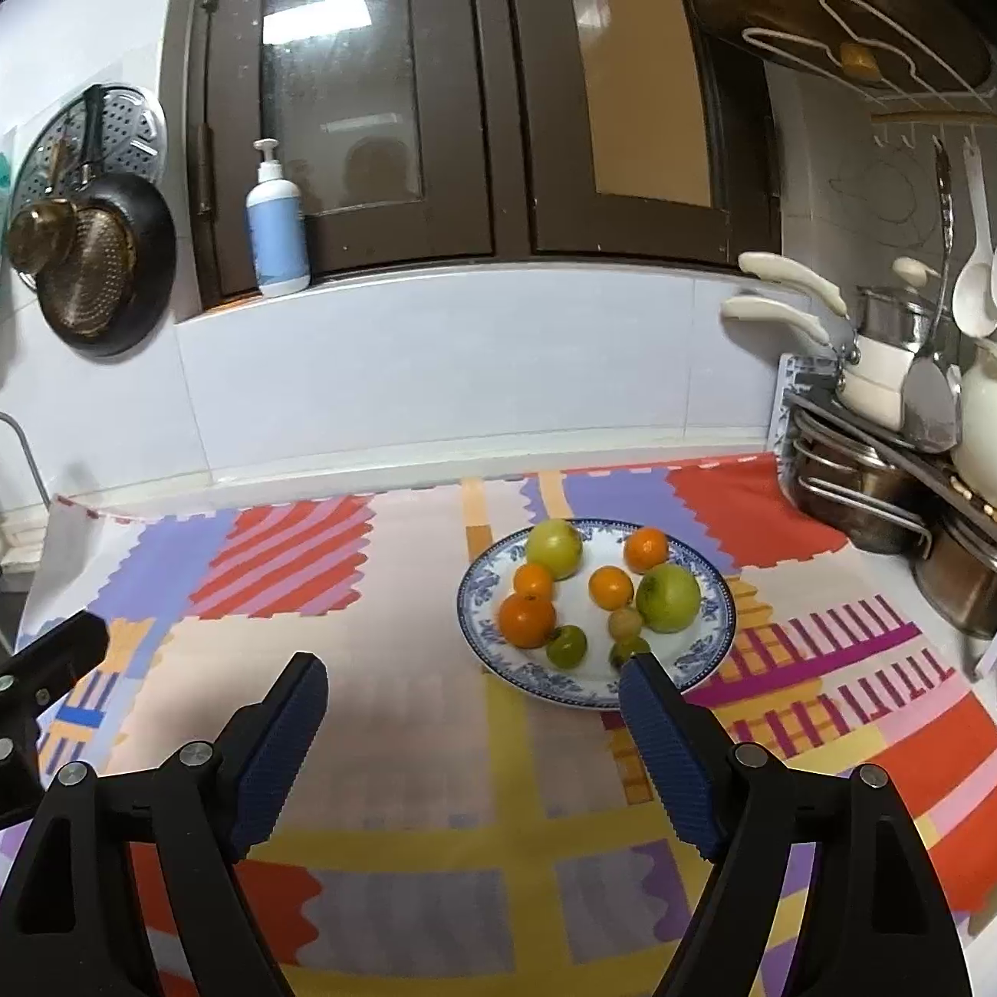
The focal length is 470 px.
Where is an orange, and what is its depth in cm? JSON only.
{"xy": [528, 617], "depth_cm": 31.5}
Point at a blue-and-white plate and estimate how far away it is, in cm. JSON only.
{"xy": [689, 652], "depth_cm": 29.8}
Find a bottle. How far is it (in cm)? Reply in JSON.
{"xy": [272, 205], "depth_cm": 37.1}
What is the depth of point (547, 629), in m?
0.317
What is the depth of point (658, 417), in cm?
52.0
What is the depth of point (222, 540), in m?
0.489
